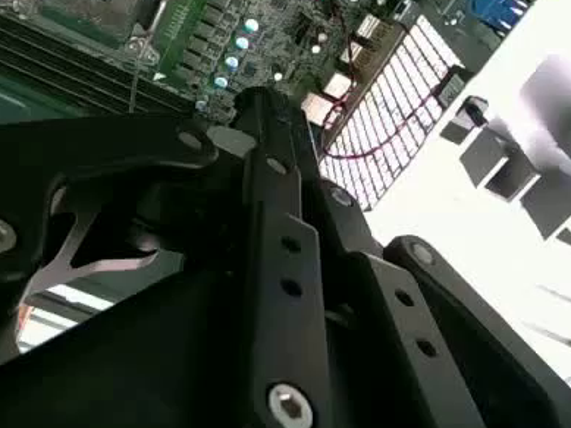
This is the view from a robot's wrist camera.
### Along the viewing direction, how far away is pixel (256, 392)? Tell me briefly.
6.6 cm or so.

### Camera-to-pixel (451, 402) range? Tell me briefly.
8.1 cm from the camera.

### Pixel (358, 129) — depth? Tell me briefly.
31.5 cm from the camera.

### is pixel (559, 31) behind pixel (201, 189) depth-wise
(Y/N)
Y

### distance from camera to pixel (316, 329)? Tell me briefly.
About 8.2 cm.

### For this image, determine the depth of pixel (414, 412). Tell me briefly.
I'd say 7.8 cm.

